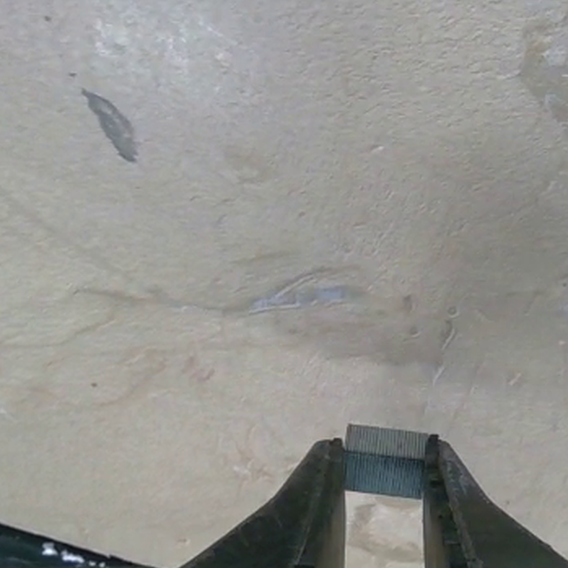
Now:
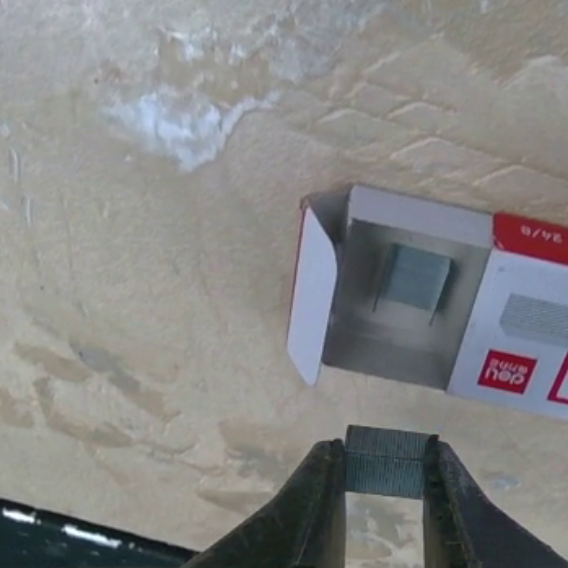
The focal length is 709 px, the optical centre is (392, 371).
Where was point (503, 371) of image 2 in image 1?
out of view
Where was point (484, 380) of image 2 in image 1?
out of view
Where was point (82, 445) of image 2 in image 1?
[375, 559]
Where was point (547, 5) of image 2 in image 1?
out of view
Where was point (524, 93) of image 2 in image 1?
out of view
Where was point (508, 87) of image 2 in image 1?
out of view
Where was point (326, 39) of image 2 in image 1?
out of view
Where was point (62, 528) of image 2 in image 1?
out of view
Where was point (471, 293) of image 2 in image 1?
out of view
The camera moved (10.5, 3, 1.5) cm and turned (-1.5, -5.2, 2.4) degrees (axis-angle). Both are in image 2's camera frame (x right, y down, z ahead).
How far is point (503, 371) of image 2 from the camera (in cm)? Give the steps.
In image 1: out of view, so can't triangulate
Depth ≈ 14.5 cm
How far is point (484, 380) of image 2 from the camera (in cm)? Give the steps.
In image 1: out of view, so can't triangulate
Depth ≈ 14.7 cm
